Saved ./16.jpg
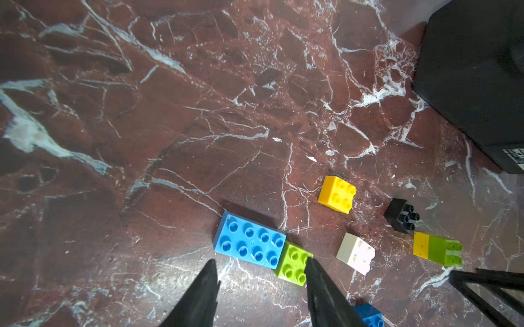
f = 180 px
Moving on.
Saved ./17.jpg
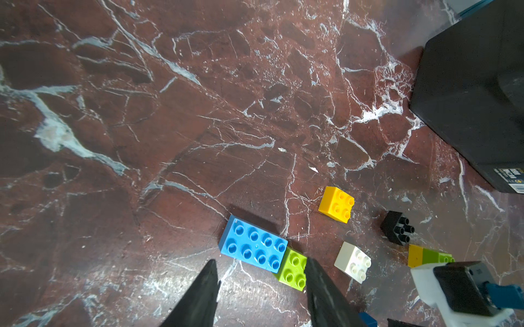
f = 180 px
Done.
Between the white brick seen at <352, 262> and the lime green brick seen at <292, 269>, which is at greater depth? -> The white brick.
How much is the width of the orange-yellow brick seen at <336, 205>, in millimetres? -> 37 mm.
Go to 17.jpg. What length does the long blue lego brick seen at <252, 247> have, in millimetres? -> 66 mm.
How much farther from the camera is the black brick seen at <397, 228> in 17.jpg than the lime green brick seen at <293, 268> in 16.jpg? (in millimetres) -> 70 mm.
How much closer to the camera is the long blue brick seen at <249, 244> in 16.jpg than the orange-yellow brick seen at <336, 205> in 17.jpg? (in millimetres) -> 48 mm.
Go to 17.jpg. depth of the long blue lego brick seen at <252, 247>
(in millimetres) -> 179 mm.
